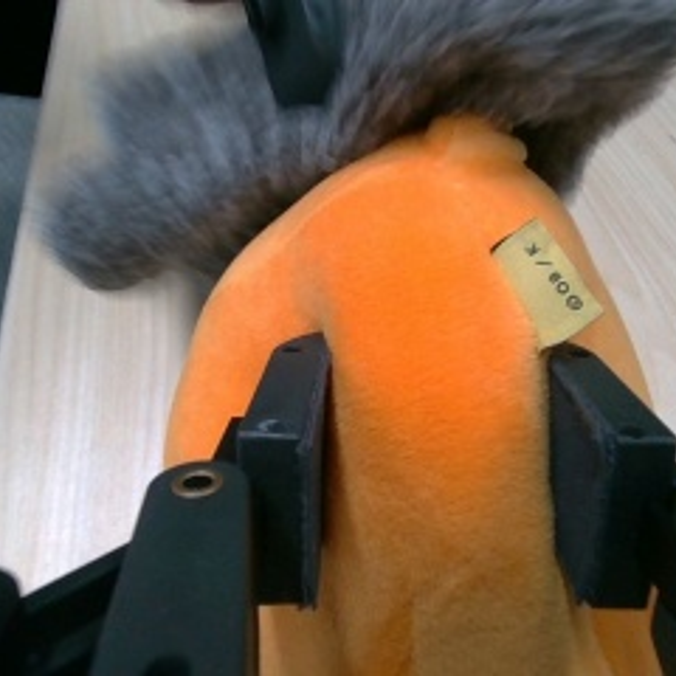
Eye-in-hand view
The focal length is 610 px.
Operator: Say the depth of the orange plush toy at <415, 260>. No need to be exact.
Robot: Close to 9 centimeters.
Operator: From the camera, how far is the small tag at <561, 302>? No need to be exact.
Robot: Roughly 9 centimeters.
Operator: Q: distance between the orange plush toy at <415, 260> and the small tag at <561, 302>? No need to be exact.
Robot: Best guess: 2 centimeters.
